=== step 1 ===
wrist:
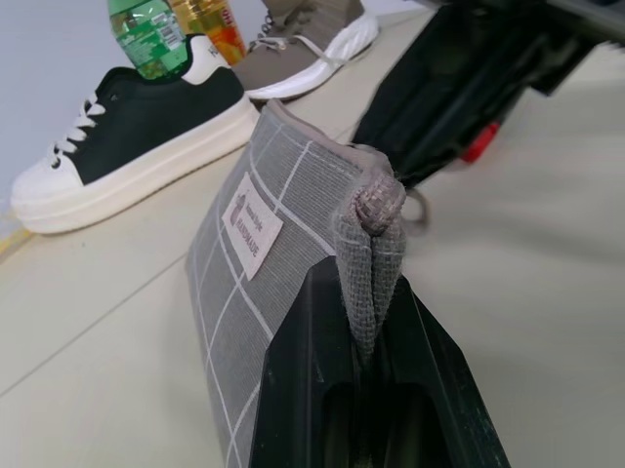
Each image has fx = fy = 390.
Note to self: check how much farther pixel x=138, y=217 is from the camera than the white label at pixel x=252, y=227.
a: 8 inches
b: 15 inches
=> a
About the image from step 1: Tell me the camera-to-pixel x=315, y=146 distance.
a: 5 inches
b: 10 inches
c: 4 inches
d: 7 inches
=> a
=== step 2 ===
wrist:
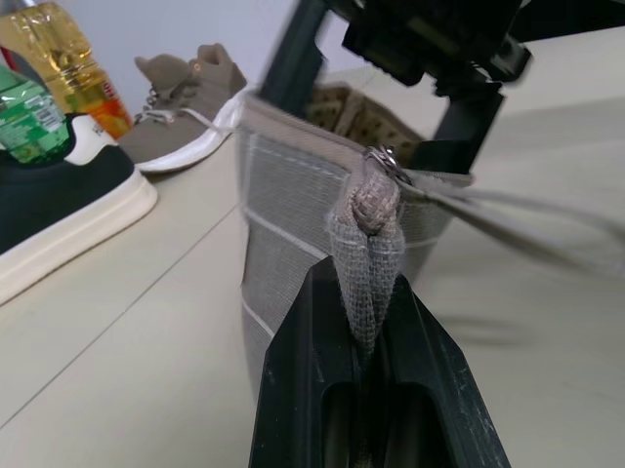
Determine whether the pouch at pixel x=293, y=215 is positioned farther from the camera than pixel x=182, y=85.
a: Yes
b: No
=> b
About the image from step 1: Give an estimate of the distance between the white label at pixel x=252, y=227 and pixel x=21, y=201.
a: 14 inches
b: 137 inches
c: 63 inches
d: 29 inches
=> a
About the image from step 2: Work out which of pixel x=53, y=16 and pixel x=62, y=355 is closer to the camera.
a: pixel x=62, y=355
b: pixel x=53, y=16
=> a
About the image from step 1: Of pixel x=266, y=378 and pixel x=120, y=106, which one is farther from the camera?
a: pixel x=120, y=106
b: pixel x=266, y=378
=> a
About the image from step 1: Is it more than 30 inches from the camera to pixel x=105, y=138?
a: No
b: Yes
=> a
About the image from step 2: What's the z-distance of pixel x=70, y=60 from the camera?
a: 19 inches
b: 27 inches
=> a
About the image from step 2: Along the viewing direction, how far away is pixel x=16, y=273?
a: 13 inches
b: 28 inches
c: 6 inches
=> a
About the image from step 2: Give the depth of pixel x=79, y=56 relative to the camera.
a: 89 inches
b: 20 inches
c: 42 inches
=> b
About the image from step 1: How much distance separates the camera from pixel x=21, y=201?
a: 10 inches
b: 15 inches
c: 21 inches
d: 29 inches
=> b
